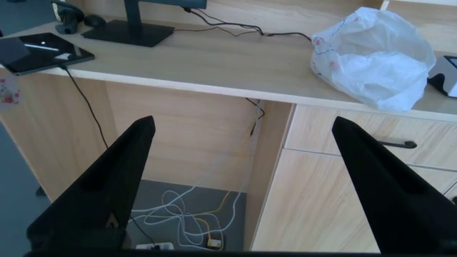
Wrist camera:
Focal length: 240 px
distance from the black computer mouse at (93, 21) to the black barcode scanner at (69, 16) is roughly 0.07m
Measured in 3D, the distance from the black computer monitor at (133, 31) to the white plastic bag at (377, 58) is 0.66m.
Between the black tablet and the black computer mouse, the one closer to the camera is the black tablet.
